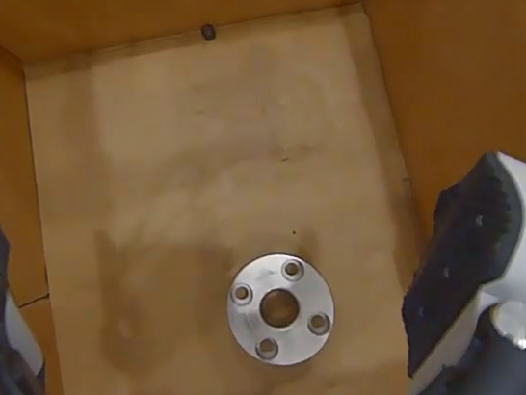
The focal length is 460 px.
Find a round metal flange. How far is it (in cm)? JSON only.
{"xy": [280, 305], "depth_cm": 24.2}
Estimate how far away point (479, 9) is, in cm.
16.1
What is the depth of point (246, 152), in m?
0.273
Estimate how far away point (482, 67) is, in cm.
16.7
